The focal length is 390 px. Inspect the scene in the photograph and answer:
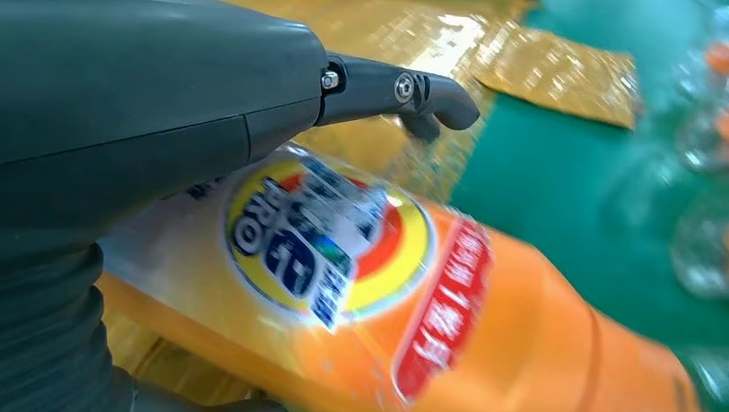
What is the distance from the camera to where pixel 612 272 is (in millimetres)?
184

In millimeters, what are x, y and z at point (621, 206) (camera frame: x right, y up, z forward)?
(140, 0, 209)

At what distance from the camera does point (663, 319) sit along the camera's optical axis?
169 mm

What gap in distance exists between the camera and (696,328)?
6.57 inches

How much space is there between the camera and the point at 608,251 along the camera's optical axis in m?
0.19

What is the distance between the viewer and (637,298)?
0.578 feet

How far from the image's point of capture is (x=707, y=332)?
166mm

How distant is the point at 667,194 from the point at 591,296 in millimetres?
91

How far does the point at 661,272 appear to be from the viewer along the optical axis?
0.18m

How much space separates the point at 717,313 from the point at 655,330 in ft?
0.11

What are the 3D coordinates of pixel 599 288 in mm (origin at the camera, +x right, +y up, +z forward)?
(109, -39, 179)

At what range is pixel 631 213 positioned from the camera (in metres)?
0.21

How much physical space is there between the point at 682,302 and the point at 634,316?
0.087 feet

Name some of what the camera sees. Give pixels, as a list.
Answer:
- bottles (712,162)
- bottle (482,350)
